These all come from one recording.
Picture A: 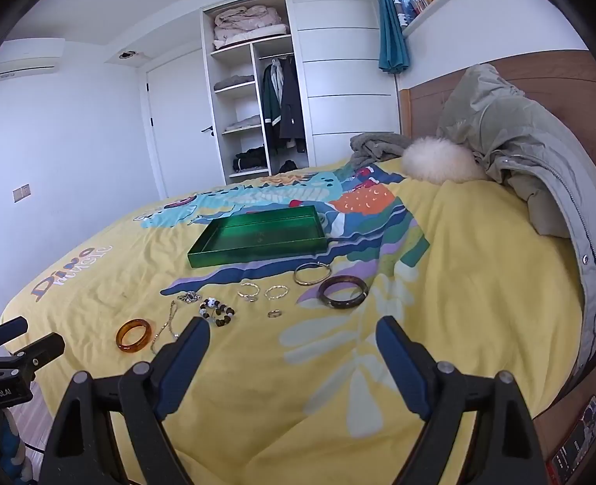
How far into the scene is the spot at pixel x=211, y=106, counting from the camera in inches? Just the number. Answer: 63.0
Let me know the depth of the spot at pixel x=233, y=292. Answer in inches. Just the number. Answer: 16.0
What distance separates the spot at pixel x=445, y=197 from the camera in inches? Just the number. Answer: 14.7
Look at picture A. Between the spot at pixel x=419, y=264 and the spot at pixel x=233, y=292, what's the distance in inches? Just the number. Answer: 12.3
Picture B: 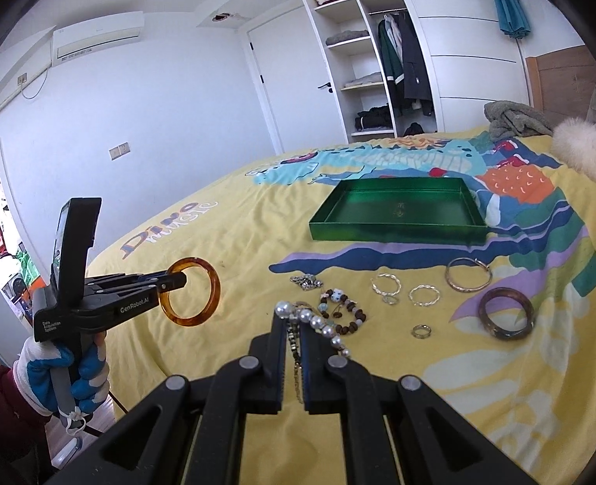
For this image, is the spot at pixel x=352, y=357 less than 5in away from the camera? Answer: No.
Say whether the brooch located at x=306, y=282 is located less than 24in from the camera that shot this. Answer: Yes.
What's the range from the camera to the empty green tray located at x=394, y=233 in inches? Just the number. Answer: 13.9
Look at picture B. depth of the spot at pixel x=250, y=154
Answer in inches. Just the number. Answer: 97.5
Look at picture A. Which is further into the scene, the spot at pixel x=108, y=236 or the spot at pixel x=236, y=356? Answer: spot at pixel x=108, y=236
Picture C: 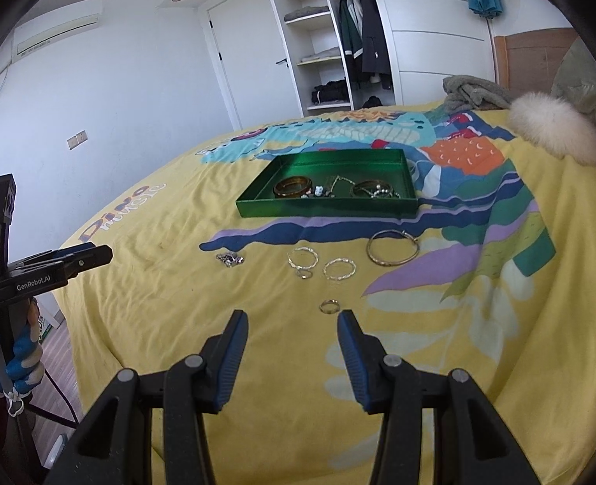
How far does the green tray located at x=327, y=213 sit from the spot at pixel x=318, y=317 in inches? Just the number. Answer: 7.3
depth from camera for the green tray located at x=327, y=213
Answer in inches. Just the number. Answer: 14.6
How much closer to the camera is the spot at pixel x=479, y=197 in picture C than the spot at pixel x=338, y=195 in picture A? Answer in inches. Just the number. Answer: 20.3
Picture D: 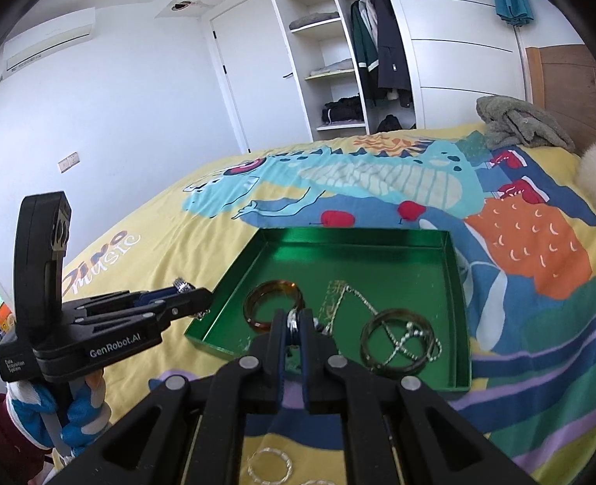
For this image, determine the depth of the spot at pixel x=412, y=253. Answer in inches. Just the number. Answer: 12.3
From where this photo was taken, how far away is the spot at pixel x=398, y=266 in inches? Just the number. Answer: 11.9
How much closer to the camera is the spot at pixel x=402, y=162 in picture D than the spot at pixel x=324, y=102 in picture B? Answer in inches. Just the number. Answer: 60.4
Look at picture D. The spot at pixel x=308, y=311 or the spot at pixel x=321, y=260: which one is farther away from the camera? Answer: spot at pixel x=321, y=260
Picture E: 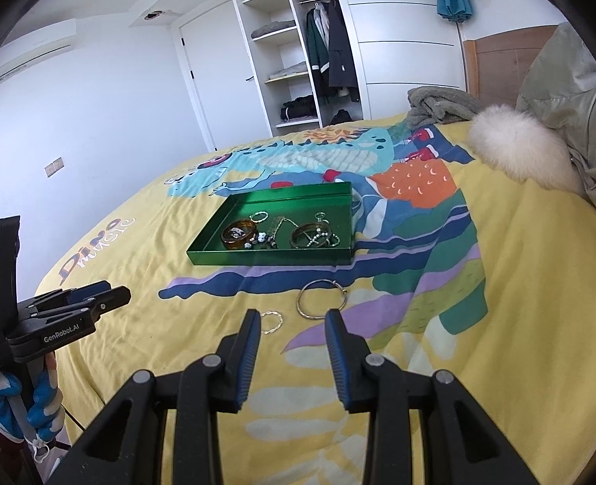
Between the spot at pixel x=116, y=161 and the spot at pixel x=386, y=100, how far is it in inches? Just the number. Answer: 85.2
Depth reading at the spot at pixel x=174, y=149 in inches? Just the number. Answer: 85.1
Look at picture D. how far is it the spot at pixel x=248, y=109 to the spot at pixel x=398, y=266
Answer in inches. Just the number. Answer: 96.4
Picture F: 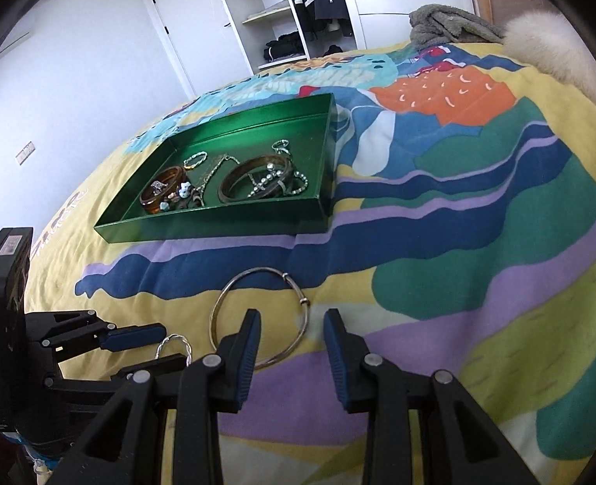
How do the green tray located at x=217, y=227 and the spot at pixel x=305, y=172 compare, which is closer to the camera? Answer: green tray located at x=217, y=227
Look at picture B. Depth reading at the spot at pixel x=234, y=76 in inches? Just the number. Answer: 83.3
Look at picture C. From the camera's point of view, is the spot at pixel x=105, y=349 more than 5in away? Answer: Yes.
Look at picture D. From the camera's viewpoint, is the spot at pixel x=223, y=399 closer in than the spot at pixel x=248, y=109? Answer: Yes.
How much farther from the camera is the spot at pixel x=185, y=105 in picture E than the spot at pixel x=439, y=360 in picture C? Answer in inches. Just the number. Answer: 79.1
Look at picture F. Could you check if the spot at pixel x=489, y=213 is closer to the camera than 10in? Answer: Yes.
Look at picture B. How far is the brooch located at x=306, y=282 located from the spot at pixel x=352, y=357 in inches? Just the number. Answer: 5.7
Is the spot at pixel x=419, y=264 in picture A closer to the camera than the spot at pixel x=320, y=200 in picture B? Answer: Yes.
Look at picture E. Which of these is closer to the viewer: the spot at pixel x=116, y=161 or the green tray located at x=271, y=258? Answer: green tray located at x=271, y=258
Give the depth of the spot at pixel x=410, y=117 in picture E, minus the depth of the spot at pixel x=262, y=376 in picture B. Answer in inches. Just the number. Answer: 24.8
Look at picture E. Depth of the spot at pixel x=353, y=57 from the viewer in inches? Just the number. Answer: 45.7
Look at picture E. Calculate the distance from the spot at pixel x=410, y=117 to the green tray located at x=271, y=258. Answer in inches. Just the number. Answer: 28.5
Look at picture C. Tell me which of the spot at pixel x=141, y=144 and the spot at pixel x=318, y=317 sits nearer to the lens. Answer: spot at pixel x=318, y=317
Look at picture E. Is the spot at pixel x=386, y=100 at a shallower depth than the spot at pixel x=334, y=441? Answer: No.
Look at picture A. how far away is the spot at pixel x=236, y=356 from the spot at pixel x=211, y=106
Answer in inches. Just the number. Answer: 75.3
